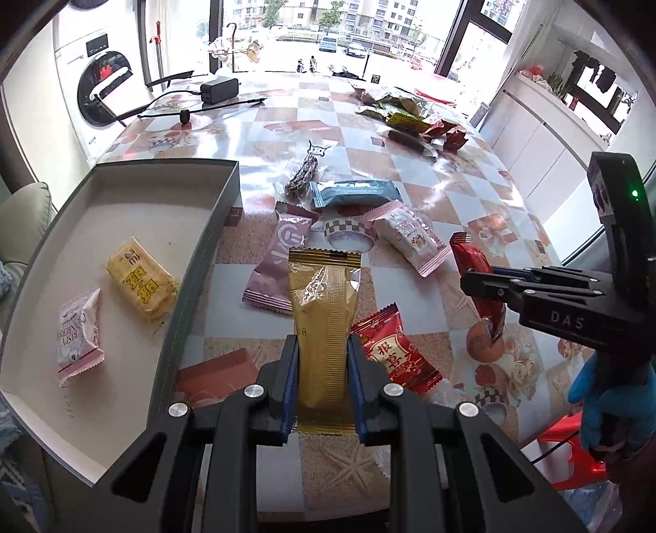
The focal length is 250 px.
(1) Could you estimate how far the grey tray near [192, 261] is from the camera? Answer in cm. Roughly is fine. Digits only.
Solution: 15
(2) From the camera, how far is the red square packet near [392, 352]? Answer in cm. Roughly is fine. Digits only.
Solution: 16
(3) Give the depth of the surface at [207, 325] relative to the camera. Answer in cm. Roughly is fine. Digits only.
Solution: 17
(4) How far off is the yellow packet near [141, 285] from whoever took this picture? Answer in cm. Roughly is fine. Digits only.
Solution: 15
(5) the surface at [310, 187] vs the mauve bar near [280, 258], which is further away
Solution: surface at [310, 187]
(6) Depth reading at the gold snack bar near [321, 312]? Answer in cm. Roughly is fine. Digits only.
Solution: 12
